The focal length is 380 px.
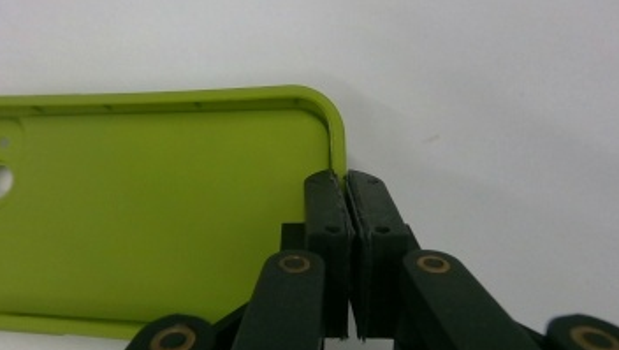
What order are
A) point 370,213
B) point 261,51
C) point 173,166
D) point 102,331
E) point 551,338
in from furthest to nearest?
point 261,51, point 173,166, point 102,331, point 370,213, point 551,338

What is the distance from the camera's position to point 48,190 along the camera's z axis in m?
0.142

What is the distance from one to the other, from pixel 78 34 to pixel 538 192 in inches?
7.74

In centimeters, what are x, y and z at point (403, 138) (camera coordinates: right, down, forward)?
(3.5, -1.4, 14.5)

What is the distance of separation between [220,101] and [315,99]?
0.034 m

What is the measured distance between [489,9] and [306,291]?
5.87 inches

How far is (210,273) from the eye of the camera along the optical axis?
12.3 centimetres

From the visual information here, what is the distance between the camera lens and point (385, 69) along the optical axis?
153 mm

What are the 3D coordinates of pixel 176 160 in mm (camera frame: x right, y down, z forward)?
(-48, -5, 138)

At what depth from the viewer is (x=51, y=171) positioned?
0.473ft

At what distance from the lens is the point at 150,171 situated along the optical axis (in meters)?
0.138

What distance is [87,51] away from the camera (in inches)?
6.38

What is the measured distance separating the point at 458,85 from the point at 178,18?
0.392 ft

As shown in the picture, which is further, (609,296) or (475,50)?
(475,50)

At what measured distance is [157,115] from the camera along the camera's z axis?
0.475 feet

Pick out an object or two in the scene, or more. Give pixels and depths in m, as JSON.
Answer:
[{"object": "case", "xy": [136, 206], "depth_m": 0.135}]

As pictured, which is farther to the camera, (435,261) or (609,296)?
(609,296)

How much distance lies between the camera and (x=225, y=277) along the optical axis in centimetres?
12.2
